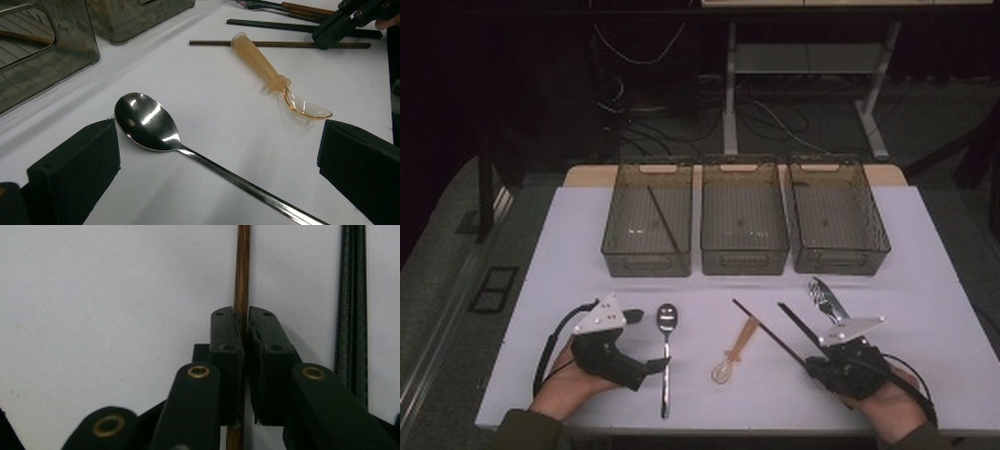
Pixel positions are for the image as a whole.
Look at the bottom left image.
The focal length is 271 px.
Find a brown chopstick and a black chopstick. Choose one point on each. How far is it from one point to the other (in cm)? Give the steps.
Brown chopstick: at (242, 246), depth ≈ 12.5 cm
Black chopstick: at (353, 271), depth ≈ 11.6 cm
Gap across the image ≈ 4.8 cm
Depth gap = 12.5 - 11.6 = 0.9 cm
Distance = √(gap across the image² + depth gap²) = √(4.8² + 0.9²) = 4.9 cm
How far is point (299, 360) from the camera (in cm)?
7.5
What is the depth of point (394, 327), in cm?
11.0
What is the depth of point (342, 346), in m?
0.11
